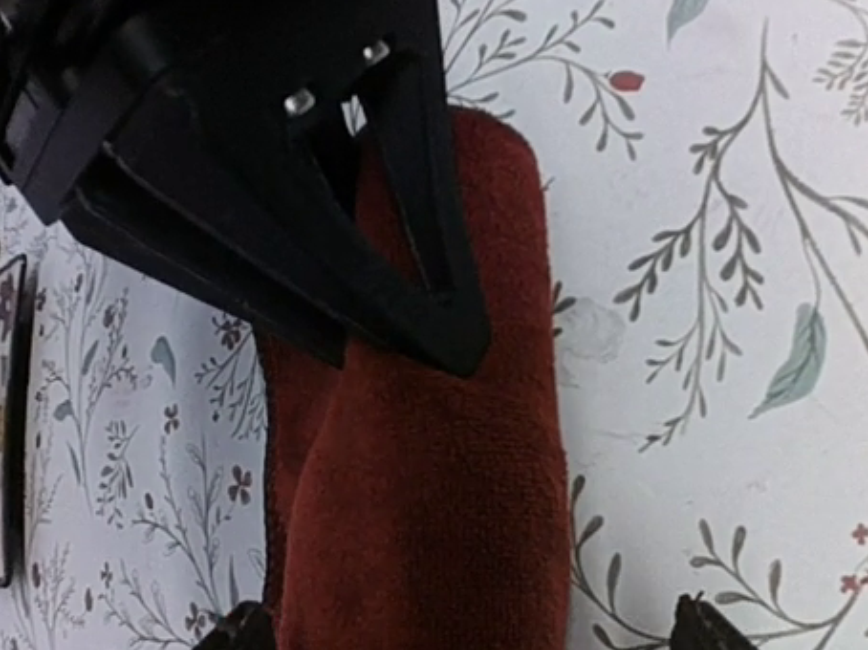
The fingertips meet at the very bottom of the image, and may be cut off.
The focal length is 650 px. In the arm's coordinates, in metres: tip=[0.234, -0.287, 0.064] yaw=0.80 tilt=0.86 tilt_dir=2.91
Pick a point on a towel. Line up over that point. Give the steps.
Towel: pixel (415, 480)
Spot straight below the gripper: (507, 624)
Gap right in the picture: about -0.013 m
Gap up in the picture: about 0.025 m
Picture right, in the arm's axes = (cos(yaw), sin(yaw)) = (cos(0.80), sin(0.80)) = (0.697, 0.717)
Picture up, in the arm's axes = (-sin(yaw), cos(yaw)) = (-0.717, 0.697)
Move = gap right * picture right + gap up * picture up = -0.013 * (0.697, 0.717) + 0.025 * (-0.717, 0.697) = (-0.027, 0.008) m
New position = tip + move = (0.234, -0.287) + (-0.027, 0.008) = (0.207, -0.279) m
Distance to move = sqrt((-0.027)^2 + 0.008^2) = 0.028 m
Lined up to begin with (within 0.02 m)? 0.028 >= 0.02, so no
